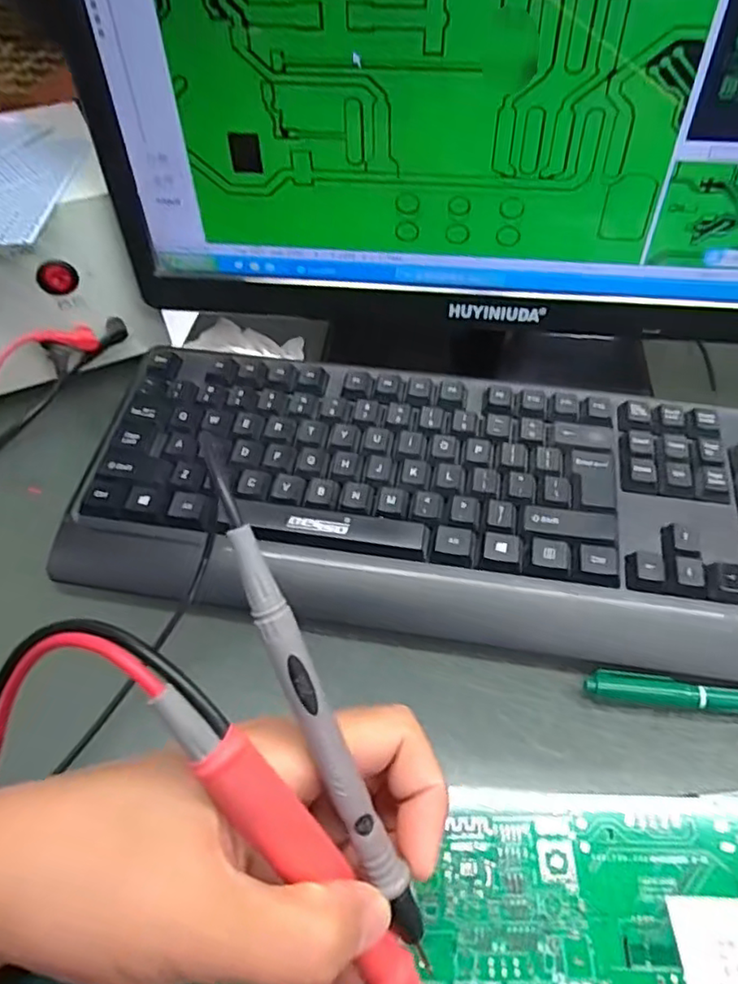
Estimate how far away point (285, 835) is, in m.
0.161
